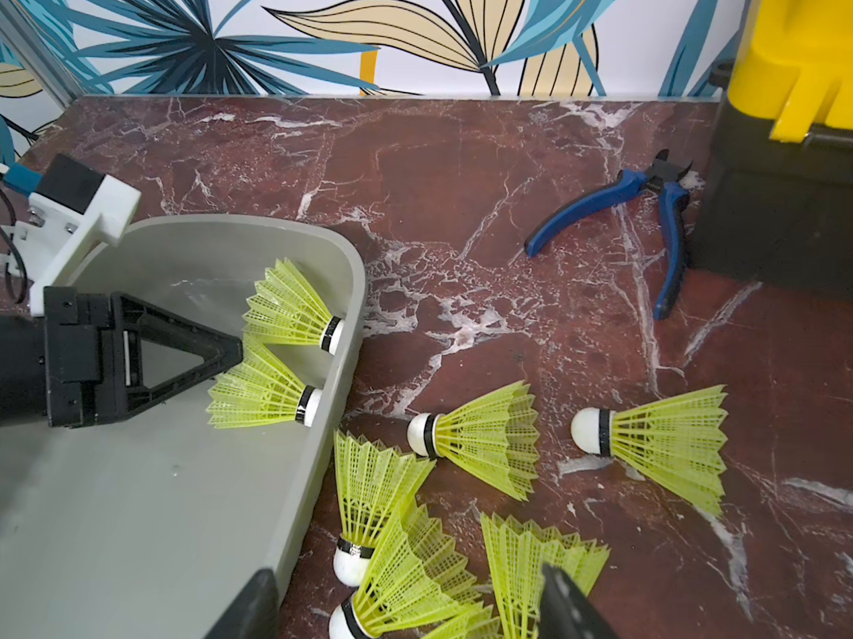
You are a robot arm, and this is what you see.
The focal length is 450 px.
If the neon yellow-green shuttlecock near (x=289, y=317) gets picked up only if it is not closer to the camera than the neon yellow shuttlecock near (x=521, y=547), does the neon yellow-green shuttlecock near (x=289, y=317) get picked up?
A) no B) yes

B

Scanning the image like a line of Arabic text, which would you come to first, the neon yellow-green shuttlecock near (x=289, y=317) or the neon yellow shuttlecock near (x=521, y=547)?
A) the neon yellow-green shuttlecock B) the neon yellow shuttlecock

B

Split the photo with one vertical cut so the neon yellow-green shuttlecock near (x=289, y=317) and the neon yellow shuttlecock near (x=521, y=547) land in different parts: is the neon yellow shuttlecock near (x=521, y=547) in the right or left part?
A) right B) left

A

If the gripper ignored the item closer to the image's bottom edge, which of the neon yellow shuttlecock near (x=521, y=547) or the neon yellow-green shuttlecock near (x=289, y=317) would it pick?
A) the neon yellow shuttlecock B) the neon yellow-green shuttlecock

B

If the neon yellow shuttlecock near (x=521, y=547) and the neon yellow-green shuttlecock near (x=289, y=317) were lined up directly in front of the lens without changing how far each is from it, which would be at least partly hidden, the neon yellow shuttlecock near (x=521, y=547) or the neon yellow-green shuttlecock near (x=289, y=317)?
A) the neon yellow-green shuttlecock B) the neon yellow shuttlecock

A

